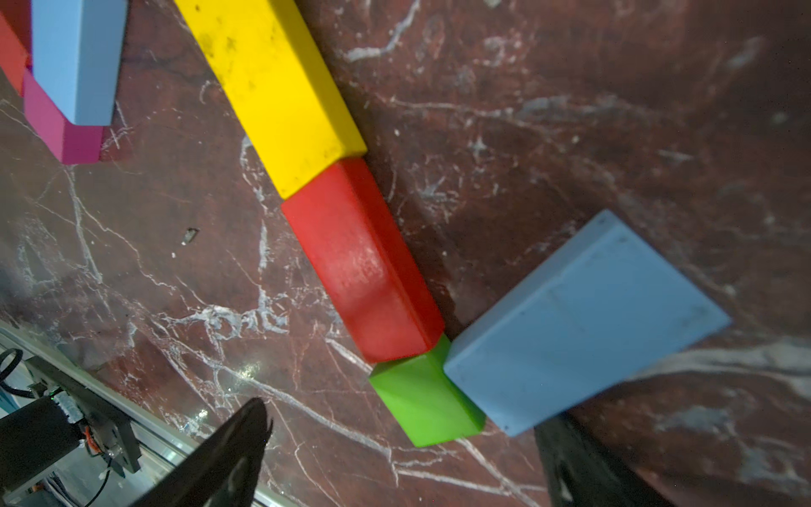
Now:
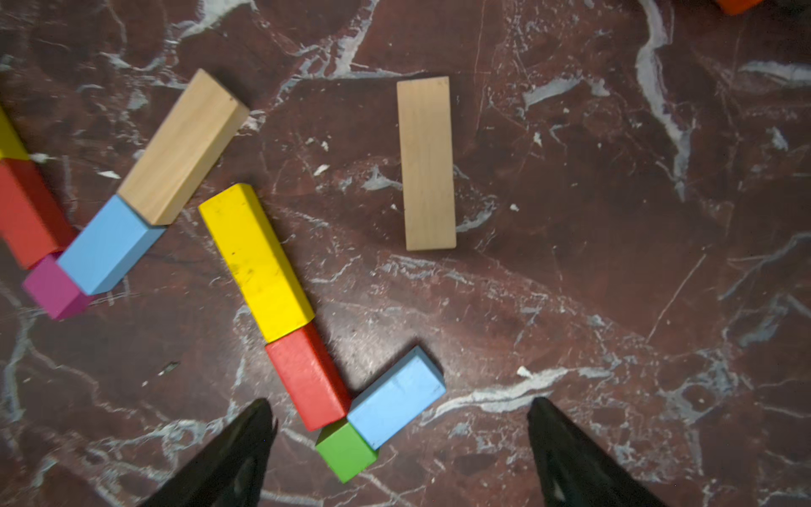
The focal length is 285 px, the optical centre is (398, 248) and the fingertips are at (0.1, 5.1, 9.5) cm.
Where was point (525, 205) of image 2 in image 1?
out of view
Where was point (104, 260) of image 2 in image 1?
[66, 61]
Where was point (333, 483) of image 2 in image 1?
[402, 435]
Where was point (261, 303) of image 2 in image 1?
[258, 116]
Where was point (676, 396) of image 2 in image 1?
out of view
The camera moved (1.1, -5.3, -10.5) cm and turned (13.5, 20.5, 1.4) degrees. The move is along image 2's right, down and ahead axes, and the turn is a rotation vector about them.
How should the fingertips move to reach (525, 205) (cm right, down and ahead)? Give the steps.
Same point in image 1: out of view, so can't triangulate
Depth ≈ 17.8 cm
Right of the camera ≈ 7.9 cm
Down from the camera ≈ -2.5 cm
From the fingertips = (right, down, depth) - fingertips = (7.9, -2.5, 17.8) - (0.1, 5.1, 9.5) = (7.8, -7.6, 8.3) cm
Between the fingers? no
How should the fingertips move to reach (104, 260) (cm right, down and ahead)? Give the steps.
Same point in image 1: (66, 61)
Lens distortion: small
Without the rotation = (66, 61) rotated by (-13.5, -20.5, -1.4) degrees = (-251, 61)
Disparity in x = -251 - 104 = -355 px
Pixels from centre = -251 - 398 = -649 px
Depth = (focal length * move right - pixels from centre * move ahead) / disparity = (285 * 1.1 - (-649) * (-10.5)) / (-355) = (313.5 - 6814.5) / (-355) = -6501 / (-355) = 18.3 cm
Right of the camera = (x - centre x) * depth / focal length = (104 - 398) * 18.3 / 285 = -18.9 cm
Down from the camera = (y - centre y) * depth / focal length = (260 - 248) * 18.3 / 285 = 0.8 cm
From the fingertips = (right, down, depth) - fingertips = (-18.9, 0.8, 18.3) - (0.1, 5.1, 9.5) = (-19.0, -4.3, 8.8) cm
Between the fingers? no
